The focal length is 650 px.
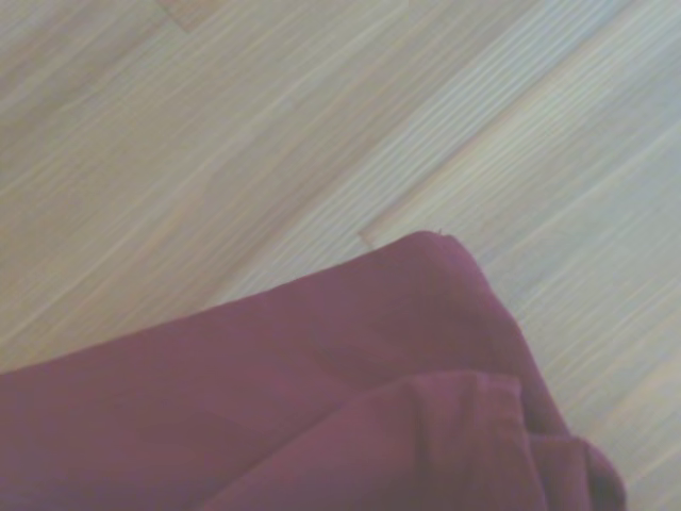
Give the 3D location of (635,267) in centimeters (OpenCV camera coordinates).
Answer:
(8.2, 0.2, 18.3)

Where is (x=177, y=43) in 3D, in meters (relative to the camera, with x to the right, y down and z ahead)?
(-0.055, -0.074, 0.226)

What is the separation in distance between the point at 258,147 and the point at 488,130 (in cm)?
7.3

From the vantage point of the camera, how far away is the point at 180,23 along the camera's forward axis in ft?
0.748

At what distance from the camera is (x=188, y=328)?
19.5 centimetres

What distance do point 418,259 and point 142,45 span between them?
0.124 meters

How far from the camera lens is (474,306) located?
0.601ft

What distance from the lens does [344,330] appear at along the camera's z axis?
18.8cm

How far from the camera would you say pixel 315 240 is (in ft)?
0.654

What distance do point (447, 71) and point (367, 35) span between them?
0.030m

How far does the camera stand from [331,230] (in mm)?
199

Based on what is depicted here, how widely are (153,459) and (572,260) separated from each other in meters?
0.135

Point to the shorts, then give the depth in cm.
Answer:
[319, 404], 18.6 cm

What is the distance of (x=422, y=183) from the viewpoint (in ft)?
0.654

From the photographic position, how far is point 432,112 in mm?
206
